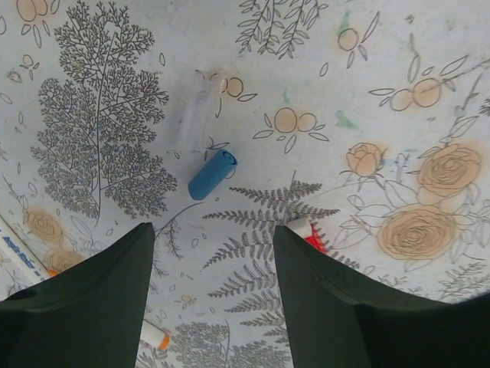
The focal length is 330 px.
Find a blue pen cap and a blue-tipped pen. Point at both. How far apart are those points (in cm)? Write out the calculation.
Blue pen cap: pixel (212, 174), depth ≈ 17.5 cm
Blue-tipped pen: pixel (4, 238), depth ≈ 23.4 cm
Offset across the image ≈ 15.7 cm
Depth offset = 23.4 - 17.5 = 5.9 cm
Total distance = √(offset across the image² + depth offset²) = √(15.7² + 5.9²) = 16.8 cm
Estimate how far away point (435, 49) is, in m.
0.13
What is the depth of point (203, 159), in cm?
17.9
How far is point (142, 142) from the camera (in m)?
0.18
